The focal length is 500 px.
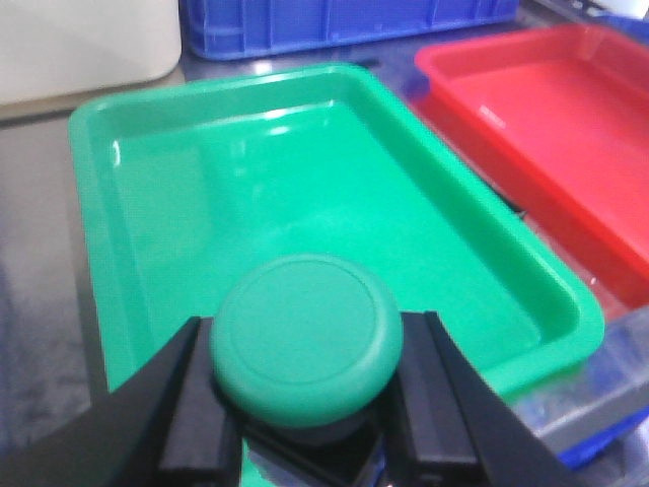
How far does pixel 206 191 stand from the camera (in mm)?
381

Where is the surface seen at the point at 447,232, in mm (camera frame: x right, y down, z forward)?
(97, 6, 361)

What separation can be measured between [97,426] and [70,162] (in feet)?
1.234

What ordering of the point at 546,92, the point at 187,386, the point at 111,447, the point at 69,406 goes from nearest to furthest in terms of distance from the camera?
the point at 111,447, the point at 187,386, the point at 69,406, the point at 546,92

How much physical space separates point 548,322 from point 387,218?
0.126 m

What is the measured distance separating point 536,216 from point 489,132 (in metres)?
0.082

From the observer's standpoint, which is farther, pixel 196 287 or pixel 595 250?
pixel 595 250

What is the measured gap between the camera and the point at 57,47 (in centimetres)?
42.9

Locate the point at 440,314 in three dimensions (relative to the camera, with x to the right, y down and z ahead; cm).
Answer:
(7.9, 5.6, 31.1)

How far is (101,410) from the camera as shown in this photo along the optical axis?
0.250ft

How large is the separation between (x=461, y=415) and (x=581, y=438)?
0.252 metres

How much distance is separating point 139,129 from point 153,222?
0.110 metres

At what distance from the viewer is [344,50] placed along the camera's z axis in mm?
568

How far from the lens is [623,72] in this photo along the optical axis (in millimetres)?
545

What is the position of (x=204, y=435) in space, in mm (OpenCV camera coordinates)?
(-17, 34, 80)

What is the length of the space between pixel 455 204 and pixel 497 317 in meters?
0.089

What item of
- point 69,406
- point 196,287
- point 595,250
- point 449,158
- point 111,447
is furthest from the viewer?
point 449,158

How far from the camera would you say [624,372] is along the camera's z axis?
10.53 inches

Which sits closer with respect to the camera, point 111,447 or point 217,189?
point 111,447

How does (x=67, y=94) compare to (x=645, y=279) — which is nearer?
(x=645, y=279)

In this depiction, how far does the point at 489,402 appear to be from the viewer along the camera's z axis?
81mm

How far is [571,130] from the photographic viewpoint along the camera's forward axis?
1.547ft

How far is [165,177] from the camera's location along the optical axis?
15.35 inches
